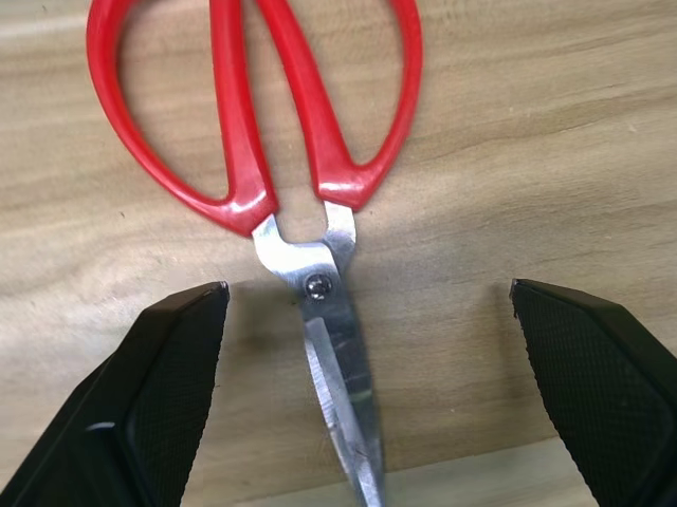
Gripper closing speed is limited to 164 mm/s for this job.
Measure the red-handled scissors seen at (246, 158) to the surface at (246, 260), straight line. [centimeters] Just the number.
Answer:
2.7
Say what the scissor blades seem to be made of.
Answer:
Shiny metal, probably steel.
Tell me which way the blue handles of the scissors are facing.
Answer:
The handles are red, not blue; they're toward the top.
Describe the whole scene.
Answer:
A pair of scissors with glossy red handles lies on a light wood-grain surface, with its blades closed and pointing toward the bottom of the photo. Two black gripper fingers with textured inner faces reach in from the lower left and lower right, on either side of the blades.
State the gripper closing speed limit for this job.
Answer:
The gripper closing speed is limited to 164 mm/s.
